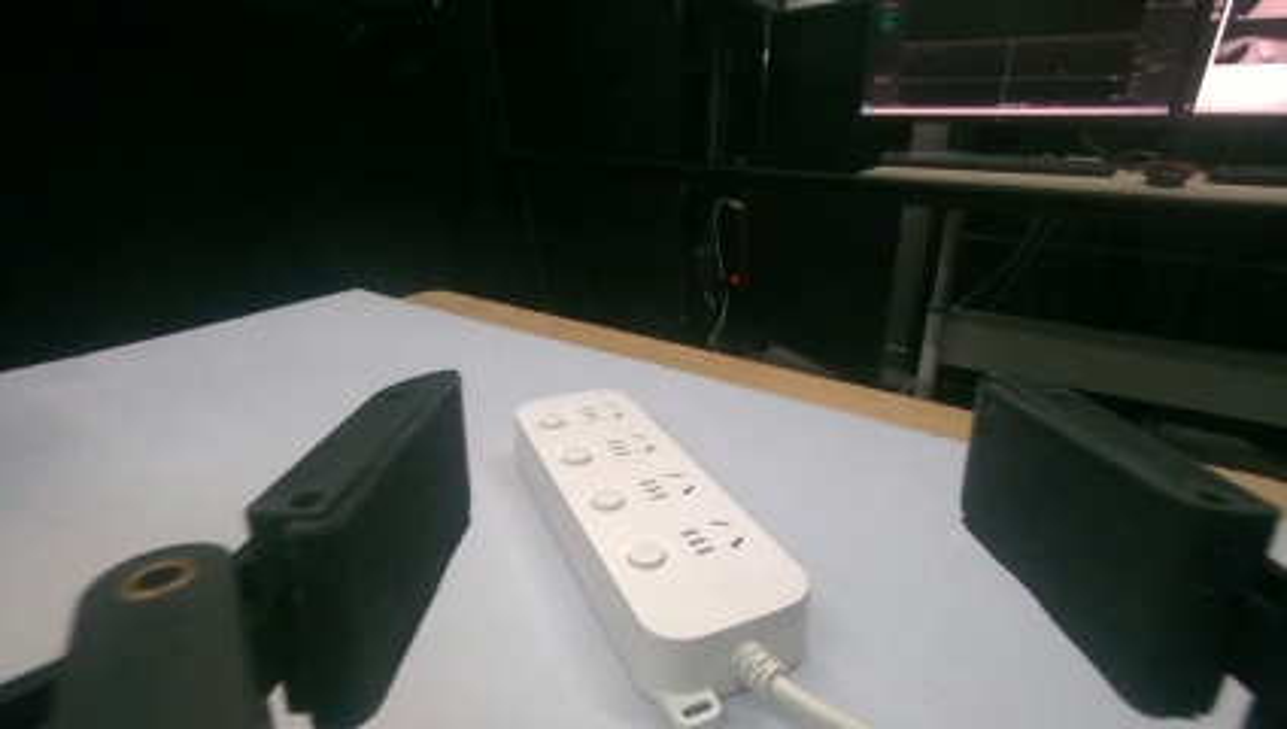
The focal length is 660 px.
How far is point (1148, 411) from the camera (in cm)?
187.2
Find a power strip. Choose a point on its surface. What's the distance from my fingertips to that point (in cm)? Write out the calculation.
Where the fingertips would meet: at (695, 415), depth ≈ 11.2 cm
Power strip: at (660, 539), depth ≈ 26.9 cm
Forward = object depth − fingertip depth = 26.9 − 11.2 = 15.7 cm
Right of the fingertips ≈ -0.1 cm
Down from the fingertips ≈ 6.2 cm
Straight-line distance = √(forward² + right² + down²) = √(15.7² + (-0.1)² + 6.2²) = 16.9 cm
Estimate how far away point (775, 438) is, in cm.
41.2
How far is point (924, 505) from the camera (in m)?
0.346
